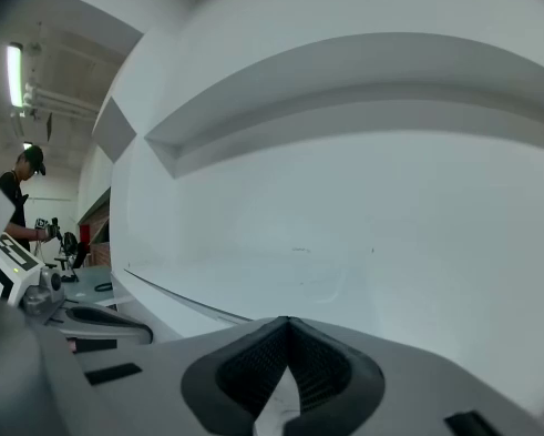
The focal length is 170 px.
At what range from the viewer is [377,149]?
34.1 centimetres

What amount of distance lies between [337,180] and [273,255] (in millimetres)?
259

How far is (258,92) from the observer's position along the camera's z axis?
42.8 centimetres

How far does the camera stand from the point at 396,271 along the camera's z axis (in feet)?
0.990

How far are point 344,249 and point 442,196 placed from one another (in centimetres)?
26.5

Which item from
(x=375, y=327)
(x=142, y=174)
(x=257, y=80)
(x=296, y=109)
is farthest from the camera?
(x=142, y=174)

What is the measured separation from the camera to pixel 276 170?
0.463 metres

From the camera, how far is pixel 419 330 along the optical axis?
25.5 cm

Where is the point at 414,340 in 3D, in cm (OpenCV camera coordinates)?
(34.2, 29.4, 25.5)

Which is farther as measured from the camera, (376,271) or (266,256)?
(266,256)

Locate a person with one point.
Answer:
[18, 188]

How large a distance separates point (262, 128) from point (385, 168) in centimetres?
37.1

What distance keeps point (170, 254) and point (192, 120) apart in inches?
21.09

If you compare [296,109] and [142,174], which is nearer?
[296,109]

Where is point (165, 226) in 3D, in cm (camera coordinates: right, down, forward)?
(-45.5, 3.1, 66.6)

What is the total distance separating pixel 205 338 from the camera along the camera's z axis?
7.4cm

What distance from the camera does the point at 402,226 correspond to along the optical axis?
0.998 ft

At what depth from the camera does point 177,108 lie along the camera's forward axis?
0.460 metres

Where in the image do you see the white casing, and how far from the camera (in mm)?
[383,227], 324 mm
